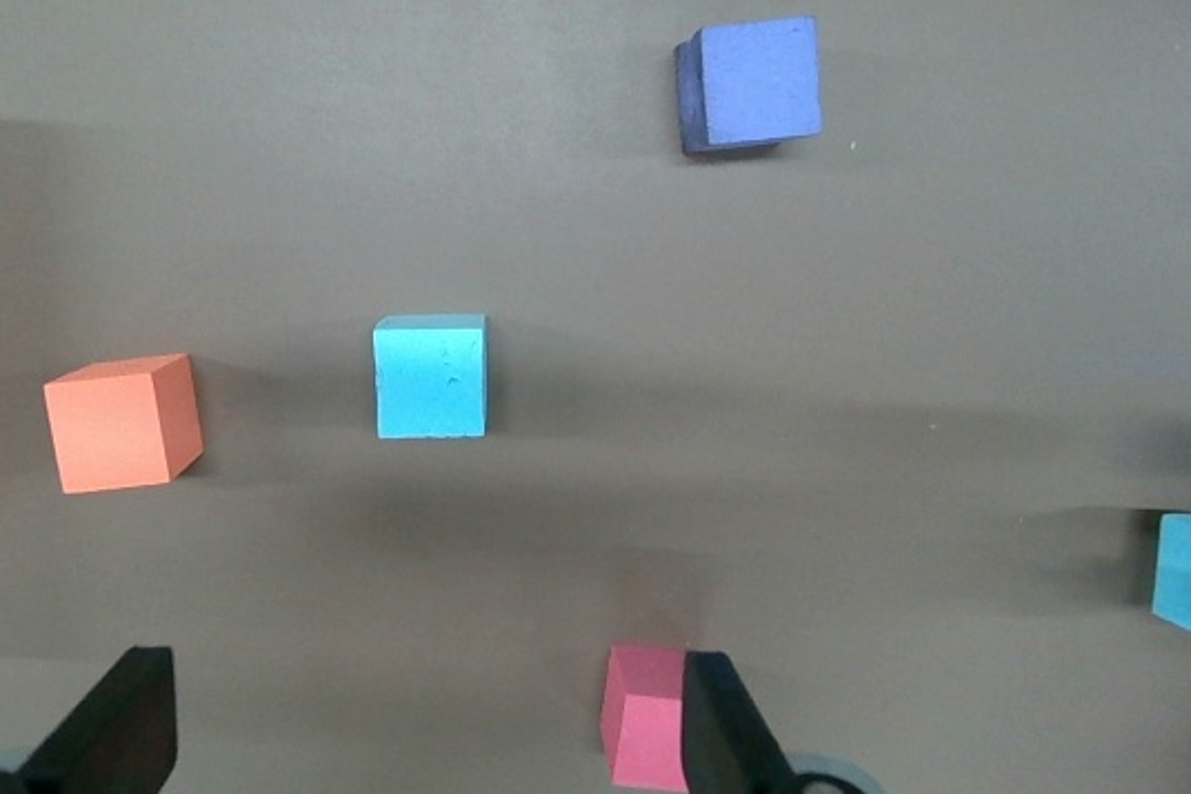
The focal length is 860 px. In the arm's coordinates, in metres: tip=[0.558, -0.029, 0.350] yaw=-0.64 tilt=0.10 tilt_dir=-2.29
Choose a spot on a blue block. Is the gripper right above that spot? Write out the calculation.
Blue block: pixel (432, 374)
Going straight down, the gripper lands at: (471, 357)
Gap right in the picture ≈ -0.021 m
Gap up in the picture ≈ -0.009 m
Picture right, in the arm's axes = (cos(yaw), sin(yaw)) = (cos(-0.64), sin(-0.64)) = (0.802, -0.597)
Picture up, in the arm's axes = (-sin(yaw), cos(yaw)) = (0.597, 0.802)
Move = gap right × picture right + gap up × picture up = -0.021 × (0.802, -0.597) + (-0.009) × (0.597, 0.802) = (-0.022, 0.005) m
Target = tip + move = (0.558, -0.029) + (-0.022, 0.005) = (0.536, -0.024) m
Distance to move = √((-0.022)² + 0.005²) = 0.023 m
Lined up (within 0.02 m)? 0.023 ≥ 0.02, so no
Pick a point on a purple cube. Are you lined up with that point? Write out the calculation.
Purple cube: pixel (749, 85)
Going straight down, the gripper lands at: (471, 357)
Gap right in the picture ≈ 0.145 m
Gap up in the picture ≈ 0.137 m
Picture right, in the arm's axes = (cos(yaw), sin(yaw)) = (cos(-0.64), sin(-0.64)) = (0.802, -0.597)
Picture up, in the arm's axes = (-sin(yaw), cos(yaw)) = (0.597, 0.802)
Move = gap right × picture right + gap up × picture up = 0.145 × (0.802, -0.597) + 0.137 × (0.597, 0.802) = (0.198, 0.023) m
Target = tip + move = (0.558, -0.029) + (0.198, 0.023) = (0.756, -0.006) m
Distance to move = √(0.198² + 0.023²) = 0.199 m
Lined up (within 0.02 m)? 0.199 ≥ 0.02, so no
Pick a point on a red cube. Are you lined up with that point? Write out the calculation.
Red cube: pixel (647, 715)
Going straight down, the gripper lands at: (471, 357)
Gap right in the picture ≈ 0.096 m
Gap up in the picture ≈ -0.211 m
Picture right, in the arm's axes = (cos(yaw), sin(yaw)) = (cos(-0.64), sin(-0.64)) = (0.802, -0.597)
Picture up, in the arm's axes = (-sin(yaw), cos(yaw)) = (0.597, 0.802)
Move = gap right × picture right + gap up × picture up = 0.096 × (0.802, -0.597) + (-0.211) × (0.597, 0.802) = (-0.049, -0.227) m
Target = tip + move = (0.558, -0.029) + (-0.049, -0.227) = (0.509, -0.256) m
Distance to move = √((-0.049)² + (-0.227)²) = 0.232 m
Lined up (within 0.02 m)? 0.232 ≥ 0.02, so no
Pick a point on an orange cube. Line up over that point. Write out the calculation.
Orange cube: pixel (118, 425)
Going straight down, the gripper lands at: (471, 357)
Gap right in the picture ≈ -0.191 m
Gap up in the picture ≈ -0.034 m
Picture right, in the arm's axes = (cos(yaw), sin(yaw)) = (cos(-0.64), sin(-0.64)) = (0.802, -0.597)
Picture up, in the arm's axes = (-sin(yaw), cos(yaw)) = (0.597, 0.802)
Move = gap right × picture right + gap up × picture up = -0.191 × (0.802, -0.597) + (-0.034) × (0.597, 0.802) = (-0.173, 0.087) m
Target = tip + move = (0.558, -0.029) + (-0.173, 0.087) = (0.385, 0.058) m
Distance to move = √((-0.173)² + 0.087²) = 0.194 m
Already lined up (within 0.02 m)? 0.194 ≥ 0.02, so no
